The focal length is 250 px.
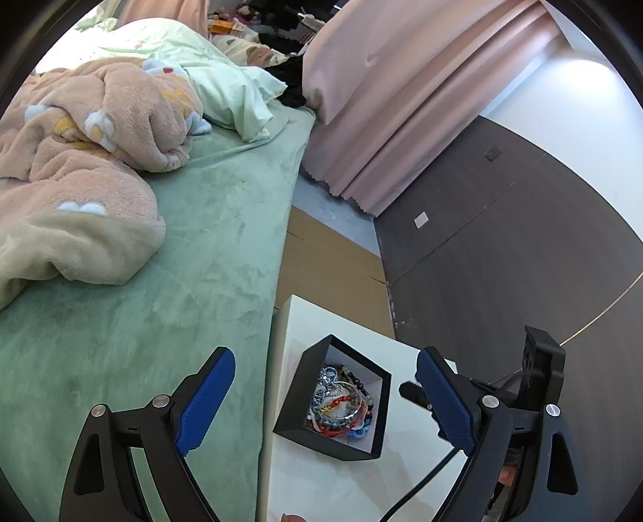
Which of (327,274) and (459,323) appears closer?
(459,323)

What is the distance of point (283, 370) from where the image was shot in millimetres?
272

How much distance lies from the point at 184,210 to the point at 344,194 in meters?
1.468

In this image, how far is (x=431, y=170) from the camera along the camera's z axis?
152.3cm

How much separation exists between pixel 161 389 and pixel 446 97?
173.2 centimetres

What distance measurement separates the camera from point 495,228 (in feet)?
3.030

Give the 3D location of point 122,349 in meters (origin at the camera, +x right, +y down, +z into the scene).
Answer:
(-0.192, 0.080, 0.171)

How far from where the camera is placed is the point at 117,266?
0.183 m

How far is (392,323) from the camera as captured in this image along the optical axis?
1238 mm

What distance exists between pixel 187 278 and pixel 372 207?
163.5 centimetres

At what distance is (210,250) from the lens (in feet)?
1.038

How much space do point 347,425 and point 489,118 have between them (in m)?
1.894

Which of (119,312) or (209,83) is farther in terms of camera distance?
(209,83)

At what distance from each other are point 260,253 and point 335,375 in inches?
8.33

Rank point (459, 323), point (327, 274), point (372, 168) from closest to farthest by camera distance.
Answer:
point (459, 323)
point (327, 274)
point (372, 168)

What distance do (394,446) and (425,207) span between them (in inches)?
55.46

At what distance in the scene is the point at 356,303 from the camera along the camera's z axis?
1171 millimetres

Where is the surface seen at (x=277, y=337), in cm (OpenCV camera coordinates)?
(-5.8, 10.1, 31.6)

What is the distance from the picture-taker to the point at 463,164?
1.265 m

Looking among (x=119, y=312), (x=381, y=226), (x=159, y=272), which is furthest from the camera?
(x=381, y=226)

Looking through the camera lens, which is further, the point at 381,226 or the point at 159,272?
the point at 381,226

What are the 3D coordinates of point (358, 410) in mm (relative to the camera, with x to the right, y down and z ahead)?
(42, 170, 246)

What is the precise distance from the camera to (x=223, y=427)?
0.190 metres
